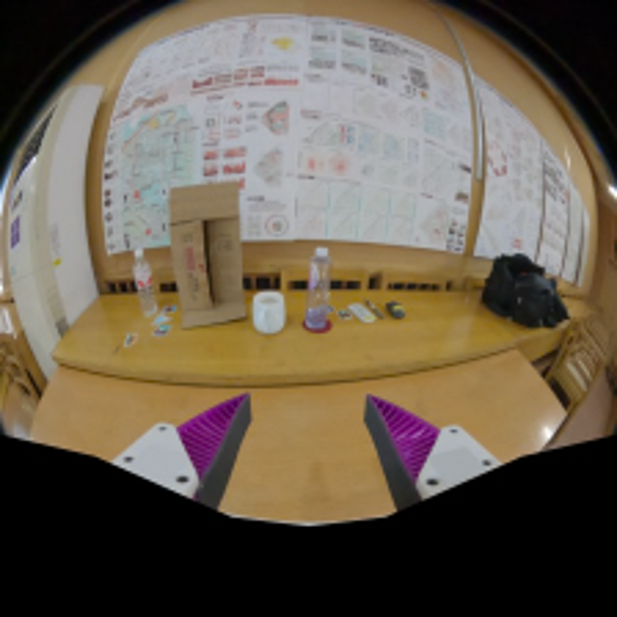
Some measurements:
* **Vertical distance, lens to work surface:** 45.1 centimetres
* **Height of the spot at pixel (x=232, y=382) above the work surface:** 2.1 centimetres
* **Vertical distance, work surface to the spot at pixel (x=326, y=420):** 0.0 centimetres
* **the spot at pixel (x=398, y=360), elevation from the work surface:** 4.5 centimetres
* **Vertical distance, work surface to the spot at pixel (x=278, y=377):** 3.4 centimetres
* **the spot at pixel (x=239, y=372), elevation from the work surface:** 4.4 centimetres
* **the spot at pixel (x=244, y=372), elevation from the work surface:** 4.4 centimetres
